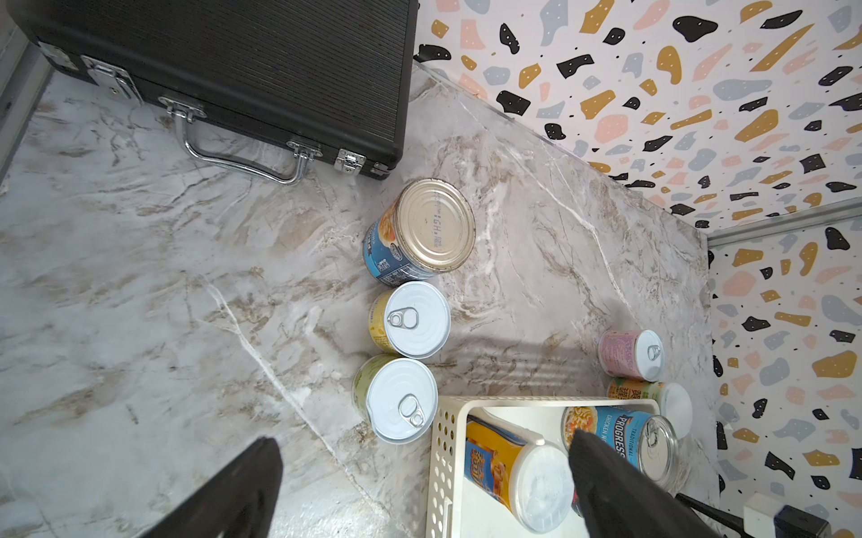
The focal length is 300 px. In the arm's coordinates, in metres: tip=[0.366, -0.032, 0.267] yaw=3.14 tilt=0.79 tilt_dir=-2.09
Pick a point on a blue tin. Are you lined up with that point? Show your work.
Blue tin: at (430, 228)
Spot straight below the gripper: (318, 376)
Offset right in the image ≈ 0.075 m
Offset up in the image ≈ 0.127 m
Image right, in the arm's axes = (cos(yaw), sin(yaw)) = (cos(3.14), sin(3.14)) = (-1.000, 0.002)
Image up, in the arm's axes = (-sin(yaw), cos(yaw)) = (-0.002, -1.000)
Move = offset right × image right + offset up × image up = 0.075 × (-1.000, 0.002) + 0.127 × (-0.002, -1.000) = (-0.075, -0.127) m
Goal = tip + move = (0.366, -0.032) + (-0.075, -0.127) = (0.291, -0.159) m
Distance to move = √((-0.075)² + (-0.127)²) = 0.147 m
Lined up (within 0.02 m)? 0.147 ≥ 0.02, so no
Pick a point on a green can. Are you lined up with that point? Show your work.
Green can: at (401, 396)
Spot straight below the gripper: (318, 376)
Offset right in the image ≈ 0.070 m
Offset up in the image ≈ -0.016 m
Image right, in the arm's axes = (cos(yaw), sin(yaw)) = (cos(3.14), sin(3.14)) = (-1.000, 0.002)
Image up, in the arm's axes = (-sin(yaw), cos(yaw)) = (-0.002, -1.000)
Move = offset right × image right + offset up × image up = 0.070 × (-1.000, 0.002) + (-0.016) × (-0.002, -1.000) = (-0.070, 0.016) m
Goal = tip + move = (0.366, -0.032) + (-0.070, 0.016) = (0.296, -0.016) m
Distance to move = √((-0.070)² + 0.016²) = 0.072 m
Lined up (within 0.02 m)? 0.072 ≥ 0.02, so no
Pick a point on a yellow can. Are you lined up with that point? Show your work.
Yellow can: at (415, 319)
Spot straight below the gripper: (318, 376)
Offset right in the image ≈ 0.083 m
Offset up in the image ≈ 0.054 m
Image right, in the arm's axes = (cos(yaw), sin(yaw)) = (cos(3.14), sin(3.14)) = (-1.000, 0.002)
Image up, in the arm's axes = (-sin(yaw), cos(yaw)) = (-0.002, -1.000)
Move = offset right × image right + offset up × image up = 0.083 × (-1.000, 0.002) + 0.054 × (-0.002, -1.000) = (-0.083, -0.054) m
Goal = tip + move = (0.366, -0.032) + (-0.083, -0.054) = (0.283, -0.086) m
Distance to move = √((-0.083)² + (-0.054)²) = 0.099 m
Lined up (within 0.02 m)? 0.099 ≥ 0.02, so no
